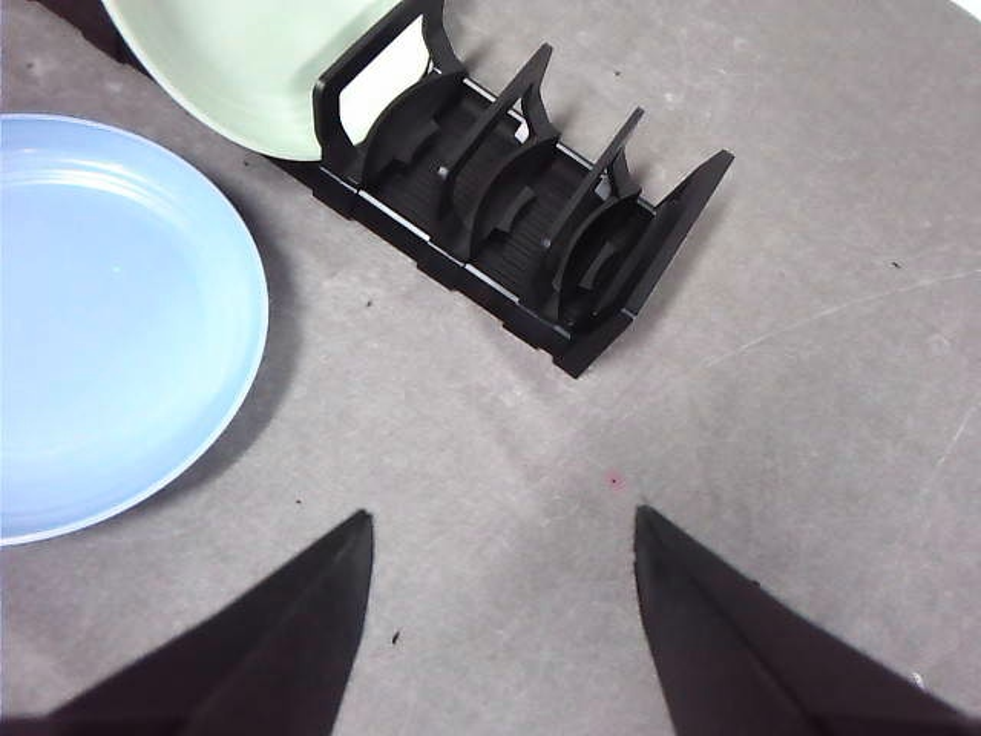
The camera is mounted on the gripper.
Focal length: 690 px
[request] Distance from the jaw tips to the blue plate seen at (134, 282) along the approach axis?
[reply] 218 mm
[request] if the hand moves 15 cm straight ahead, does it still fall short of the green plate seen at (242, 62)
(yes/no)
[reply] yes
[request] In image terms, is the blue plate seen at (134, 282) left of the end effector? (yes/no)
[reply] yes
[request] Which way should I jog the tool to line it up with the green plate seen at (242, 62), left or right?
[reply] left
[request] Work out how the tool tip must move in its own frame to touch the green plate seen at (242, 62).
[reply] left by 126 mm, up by 88 mm and forward by 262 mm
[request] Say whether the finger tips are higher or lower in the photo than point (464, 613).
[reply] higher
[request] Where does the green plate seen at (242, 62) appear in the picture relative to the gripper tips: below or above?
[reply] above
